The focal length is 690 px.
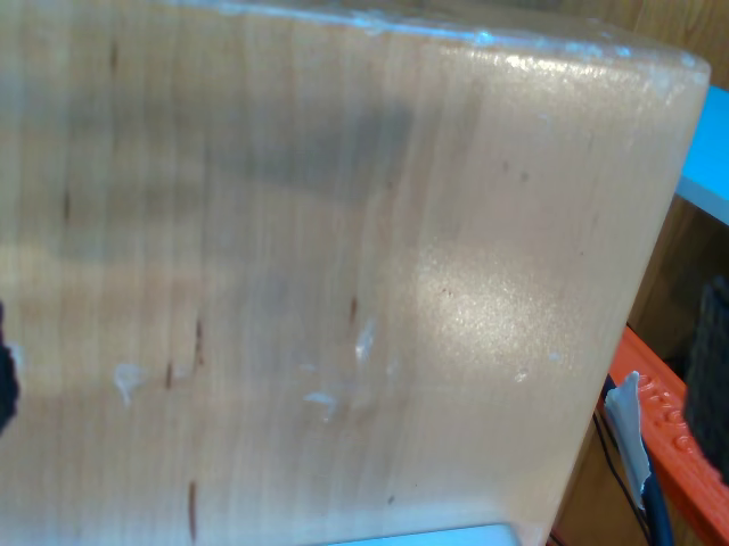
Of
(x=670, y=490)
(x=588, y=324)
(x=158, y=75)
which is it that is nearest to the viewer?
(x=158, y=75)

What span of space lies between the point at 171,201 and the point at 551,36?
6.9 cm

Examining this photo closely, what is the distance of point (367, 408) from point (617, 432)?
11.0 centimetres

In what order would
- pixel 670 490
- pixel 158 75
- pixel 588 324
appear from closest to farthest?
pixel 158 75 < pixel 588 324 < pixel 670 490

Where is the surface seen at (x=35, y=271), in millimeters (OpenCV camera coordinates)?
(-53, 0, 111)

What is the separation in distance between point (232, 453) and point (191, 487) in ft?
0.036

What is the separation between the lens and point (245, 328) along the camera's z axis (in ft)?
0.413

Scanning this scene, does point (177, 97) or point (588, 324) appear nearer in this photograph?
point (177, 97)

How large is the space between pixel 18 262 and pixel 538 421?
0.110 m

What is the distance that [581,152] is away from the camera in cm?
12.7

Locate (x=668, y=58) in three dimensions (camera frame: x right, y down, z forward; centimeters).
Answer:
(5.2, -3.8, 12.4)

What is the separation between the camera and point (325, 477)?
148mm

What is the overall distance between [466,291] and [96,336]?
0.222 ft

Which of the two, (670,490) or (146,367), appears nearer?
(146,367)

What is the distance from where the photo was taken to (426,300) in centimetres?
13.4

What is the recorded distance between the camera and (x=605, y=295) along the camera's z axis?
14.5 cm

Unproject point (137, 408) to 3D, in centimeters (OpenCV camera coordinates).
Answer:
(-4.3, 2.5, 12.7)

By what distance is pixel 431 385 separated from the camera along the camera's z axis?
144mm

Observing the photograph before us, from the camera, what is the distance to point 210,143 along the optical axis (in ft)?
0.357

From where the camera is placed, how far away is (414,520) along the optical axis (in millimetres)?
161

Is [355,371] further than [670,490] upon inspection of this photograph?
No

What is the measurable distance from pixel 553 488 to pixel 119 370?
106 mm

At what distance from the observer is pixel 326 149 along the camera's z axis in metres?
0.114
